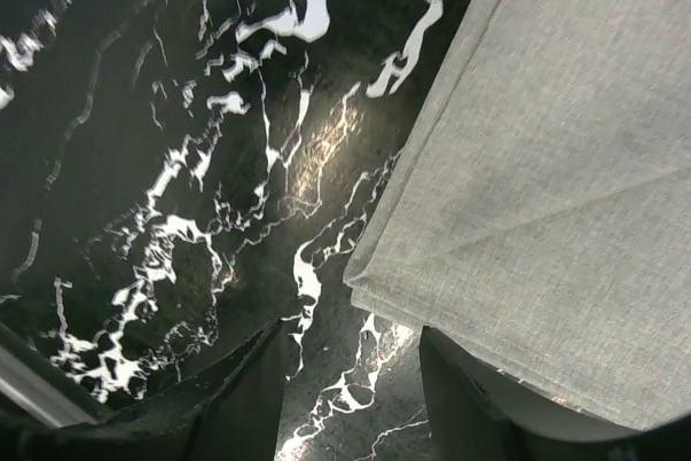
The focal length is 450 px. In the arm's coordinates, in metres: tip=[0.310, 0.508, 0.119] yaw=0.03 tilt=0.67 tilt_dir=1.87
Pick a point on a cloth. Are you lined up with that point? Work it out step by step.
Cloth: pixel (541, 228)
Where the gripper would land, going straight down: (389, 272)
Error right in the picture ≈ 0.077 m
Error up in the picture ≈ 0.025 m
Picture right, in the arm's axes = (cos(yaw), sin(yaw)) = (cos(0.03), sin(0.03)) = (1.000, 0.030)
Picture up, in the arm's axes = (-sin(yaw), cos(yaw)) = (-0.030, 1.000)
Move = error right × picture right + error up × picture up = 0.077 × (1.000, 0.030) + 0.025 × (-0.030, 1.000) = (0.076, 0.027) m
Goal = tip + move = (0.310, 0.508) + (0.076, 0.027) = (0.386, 0.535) m
Distance to move = √(0.076² + 0.027²) = 0.081 m
Lined up (within 0.02 m)? 0.081 ≥ 0.02, so no
